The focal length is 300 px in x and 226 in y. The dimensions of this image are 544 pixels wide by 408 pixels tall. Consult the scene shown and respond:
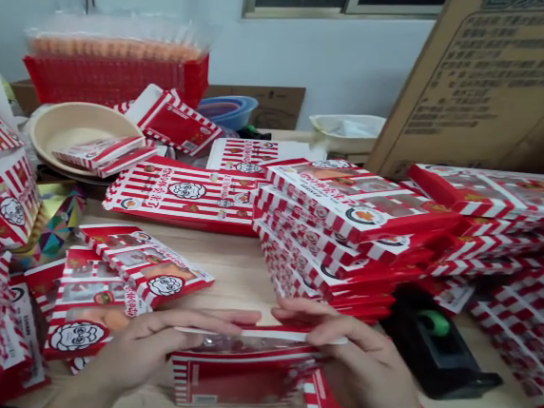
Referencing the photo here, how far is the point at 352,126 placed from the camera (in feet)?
3.904

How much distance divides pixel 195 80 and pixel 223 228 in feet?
1.754

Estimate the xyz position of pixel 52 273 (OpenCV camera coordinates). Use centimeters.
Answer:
(-36.7, 15.5, 42.2)

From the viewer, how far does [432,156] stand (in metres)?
0.550

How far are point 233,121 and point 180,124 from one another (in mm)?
236

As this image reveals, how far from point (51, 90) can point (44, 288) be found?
710 mm

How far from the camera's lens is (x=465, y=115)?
0.501m

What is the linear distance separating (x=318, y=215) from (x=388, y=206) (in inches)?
2.82

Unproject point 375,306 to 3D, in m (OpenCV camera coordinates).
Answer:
(0.136, 0.193, 0.465)

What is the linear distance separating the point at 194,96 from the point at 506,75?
0.604 m

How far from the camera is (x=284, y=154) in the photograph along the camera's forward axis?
81.7 cm

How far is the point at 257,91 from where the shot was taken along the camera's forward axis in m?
1.965

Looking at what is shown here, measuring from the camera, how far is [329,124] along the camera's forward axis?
1.169 metres

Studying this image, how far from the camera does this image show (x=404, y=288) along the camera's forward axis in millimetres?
489

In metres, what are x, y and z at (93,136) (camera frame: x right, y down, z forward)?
(-0.453, -0.233, 0.688)

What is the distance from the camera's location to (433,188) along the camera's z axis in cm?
45.4

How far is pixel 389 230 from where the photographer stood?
0.345 m

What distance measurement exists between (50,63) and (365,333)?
96.7cm
